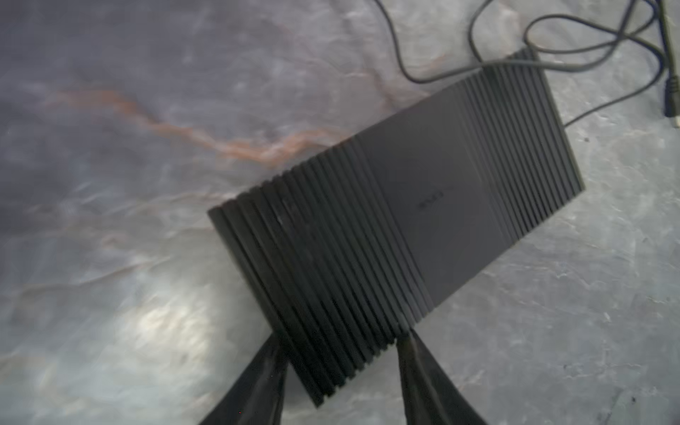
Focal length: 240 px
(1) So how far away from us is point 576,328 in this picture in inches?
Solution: I'd estimate 6 in.
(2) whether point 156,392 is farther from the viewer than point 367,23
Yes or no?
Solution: no
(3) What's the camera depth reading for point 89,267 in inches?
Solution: That's 3 in.
